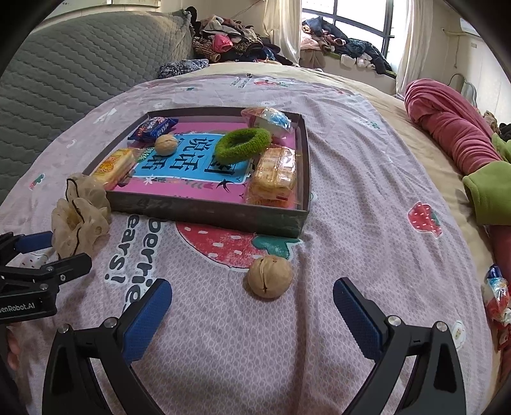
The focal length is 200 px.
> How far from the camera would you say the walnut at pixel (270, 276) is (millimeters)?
The depth is 128 mm.
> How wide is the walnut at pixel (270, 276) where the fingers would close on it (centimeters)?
It measures about 3.1 cm.
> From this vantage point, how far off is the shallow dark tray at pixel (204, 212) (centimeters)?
It's roughly 17.1 cm from the lens.
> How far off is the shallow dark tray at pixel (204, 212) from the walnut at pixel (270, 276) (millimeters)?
About 83 mm, straight-line.
